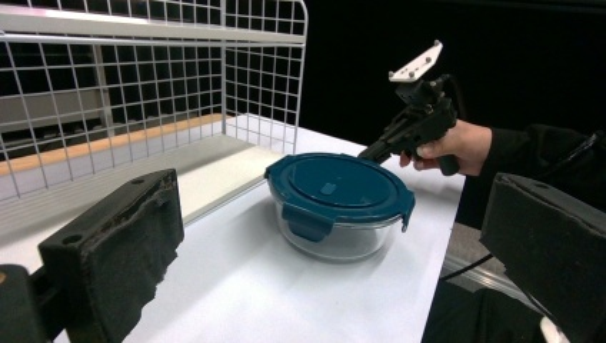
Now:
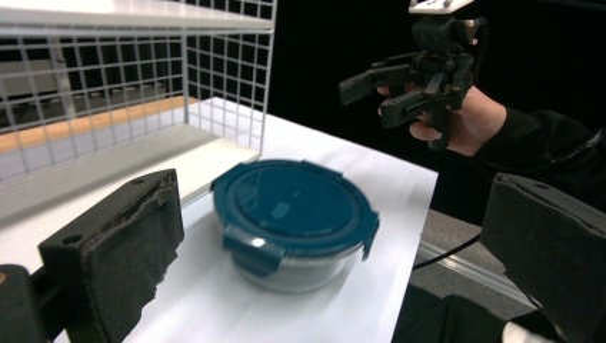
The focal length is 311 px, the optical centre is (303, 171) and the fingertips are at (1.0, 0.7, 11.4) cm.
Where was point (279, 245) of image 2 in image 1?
[331, 212]
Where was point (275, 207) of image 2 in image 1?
[323, 186]
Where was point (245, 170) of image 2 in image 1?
[294, 160]
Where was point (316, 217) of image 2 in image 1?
[359, 194]
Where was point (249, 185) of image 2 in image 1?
[299, 170]
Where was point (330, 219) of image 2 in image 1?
[371, 195]
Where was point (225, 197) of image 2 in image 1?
[280, 179]
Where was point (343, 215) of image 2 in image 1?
[382, 192]
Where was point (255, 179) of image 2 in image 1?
[303, 166]
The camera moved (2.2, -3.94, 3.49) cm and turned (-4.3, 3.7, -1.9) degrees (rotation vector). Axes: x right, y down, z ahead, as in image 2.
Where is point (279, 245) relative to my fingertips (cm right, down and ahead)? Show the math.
In image 1: (331, 212)
Lens distortion: small
With the camera's turn undone = (331, 212) rotated by (4.3, -3.7, 1.9) degrees = (310, 189)
Shift in y = 189 - 245 = -56 px
Pixels from centre = 189 - 171 = 18 px
Depth = (focal length * move down - pixels from centre * move ahead) / shift = (311 * (-3.94) - 18 * 3.49) / (-56) = (-1225.34 - 62.82) / (-56) = -1288.16 / (-56) = 23.0 cm
Right of the camera = (x - centre x) * depth / focal length = (279 - 303) * 23.0 / 311 = -1.8 cm
Down from the camera = (y - centre y) * depth / focal length = (245 - 171) * 23.0 / 311 = 5.5 cm
From the fingertips = (right, down, depth) - fingertips = (-1.8, 5.5, 23.0) - (1.0, 0.7, 11.4) = (-2.8, 4.8, 11.6) cm
Is that point where the fingertips would close? no
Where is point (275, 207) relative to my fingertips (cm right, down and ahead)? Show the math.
In image 1: (323, 186)
Lens distortion: small
With the camera's turn undone = (323, 186) rotated by (4.3, -3.7, 1.9) degrees = (303, 163)
Shift in y = 163 - 207 = -44 px
Pixels from centre = 163 - 171 = -8 px
Depth = (focal length * move down - pixels from centre * move ahead) / shift = (311 * (-3.94) - (-8) * 3.49) / (-44) = (-1225.34 - (-27.92)) / (-44) = -1197.42 / (-44) = 27.2 cm
Right of the camera = (x - centre x) * depth / focal length = (275 - 303) * 27.2 / 311 = -2.4 cm
Down from the camera = (y - centre y) * depth / focal length = (207 - 171) * 27.2 / 311 = 3.1 cm
From the fingertips = (right, down, depth) - fingertips = (-2.4, 3.1, 27.2) - (1.0, 0.7, 11.4) = (-3.4, 2.4, 15.8) cm
Is that point where the fingertips would close? no
